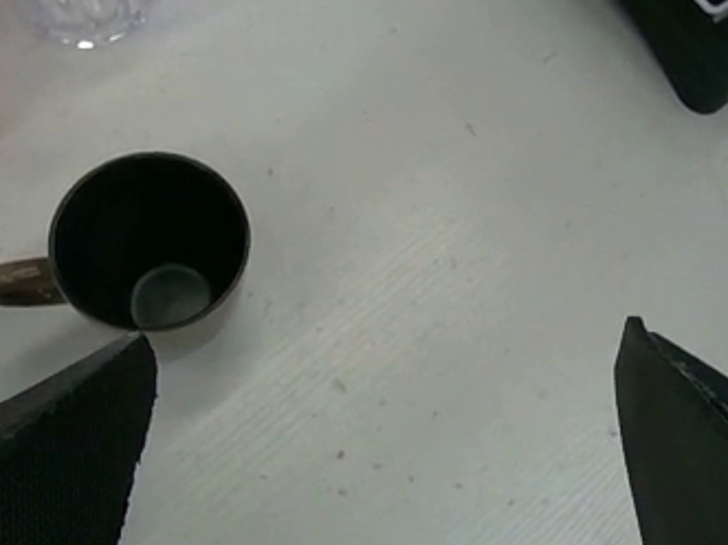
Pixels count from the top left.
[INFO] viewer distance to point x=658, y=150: 0.432m.
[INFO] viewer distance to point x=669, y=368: 0.126m.
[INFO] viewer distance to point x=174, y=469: 0.361m.
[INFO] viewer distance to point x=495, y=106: 0.429m.
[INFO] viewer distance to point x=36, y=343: 0.371m.
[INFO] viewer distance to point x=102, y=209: 0.320m.
